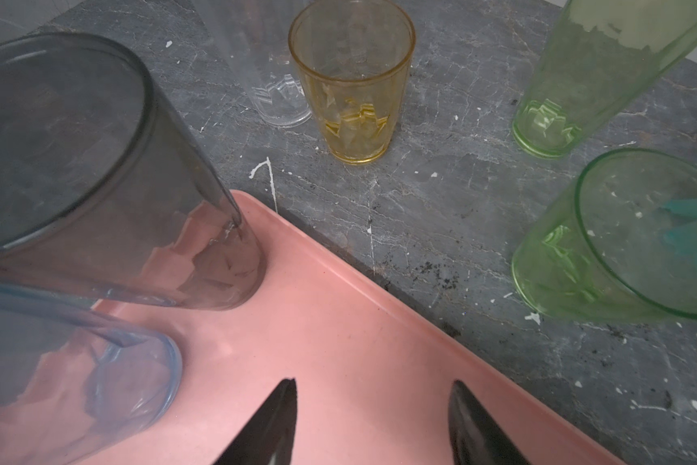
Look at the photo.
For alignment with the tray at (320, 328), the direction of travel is left.
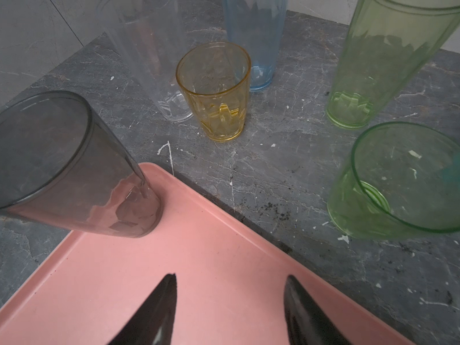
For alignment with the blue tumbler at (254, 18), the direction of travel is right.
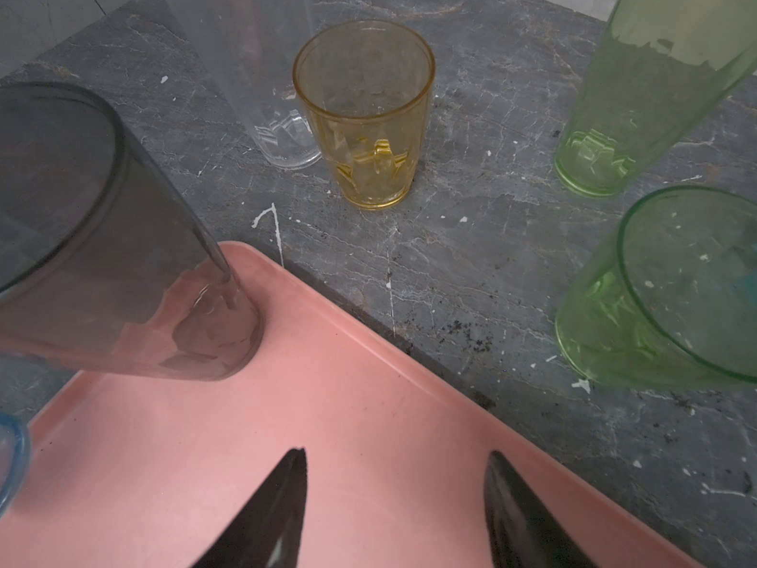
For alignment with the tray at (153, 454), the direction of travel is left.
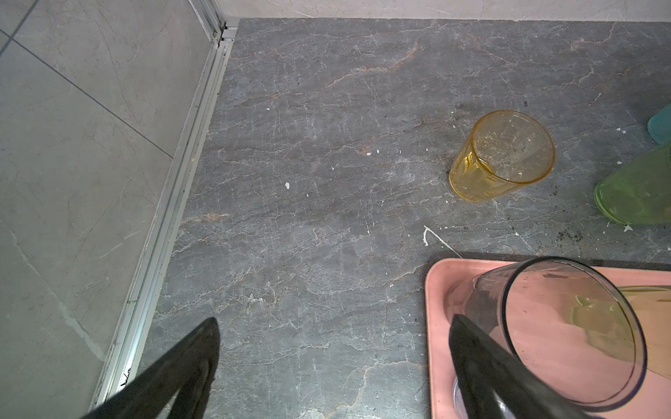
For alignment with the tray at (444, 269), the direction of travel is right.
